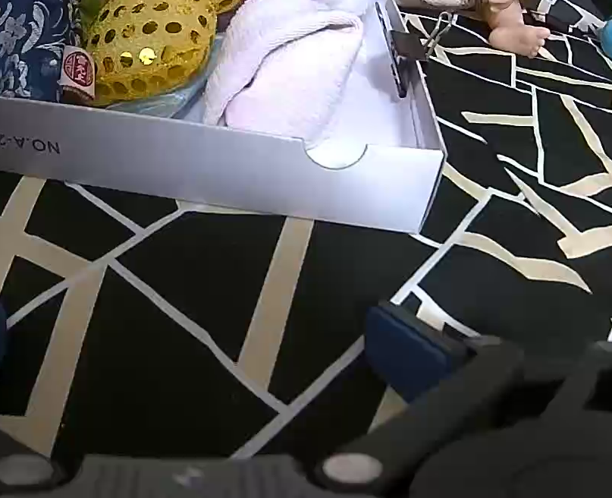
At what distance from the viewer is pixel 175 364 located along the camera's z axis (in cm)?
14.6

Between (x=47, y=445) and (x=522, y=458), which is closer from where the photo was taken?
(x=522, y=458)

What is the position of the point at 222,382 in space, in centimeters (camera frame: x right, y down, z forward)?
(-2.1, 3.5, 14.5)

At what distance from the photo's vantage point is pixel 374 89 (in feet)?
0.864

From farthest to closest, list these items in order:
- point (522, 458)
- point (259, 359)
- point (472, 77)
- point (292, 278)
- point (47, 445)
point (472, 77) → point (292, 278) → point (259, 359) → point (47, 445) → point (522, 458)

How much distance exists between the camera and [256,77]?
189 millimetres

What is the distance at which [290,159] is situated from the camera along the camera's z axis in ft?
0.585

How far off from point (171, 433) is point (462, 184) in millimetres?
155

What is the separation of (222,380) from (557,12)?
0.429 metres

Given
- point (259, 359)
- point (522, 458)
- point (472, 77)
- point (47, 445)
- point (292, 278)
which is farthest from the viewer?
point (472, 77)

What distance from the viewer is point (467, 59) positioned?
0.336 metres

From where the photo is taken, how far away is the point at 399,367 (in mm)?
121

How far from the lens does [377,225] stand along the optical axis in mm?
199

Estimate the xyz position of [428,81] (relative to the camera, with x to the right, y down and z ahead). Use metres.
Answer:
(0.070, -0.089, 0.296)

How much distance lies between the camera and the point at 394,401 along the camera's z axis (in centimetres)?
14.9

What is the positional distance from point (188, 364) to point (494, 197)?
5.70 inches

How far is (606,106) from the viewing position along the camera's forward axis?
322 mm

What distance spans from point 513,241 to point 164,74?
145 mm

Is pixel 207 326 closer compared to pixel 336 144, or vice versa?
pixel 207 326

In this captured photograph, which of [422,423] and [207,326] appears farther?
[207,326]

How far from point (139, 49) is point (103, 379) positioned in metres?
0.117

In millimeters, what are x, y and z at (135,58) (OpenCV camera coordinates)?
(-60, -68, 187)

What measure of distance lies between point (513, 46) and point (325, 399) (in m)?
0.319
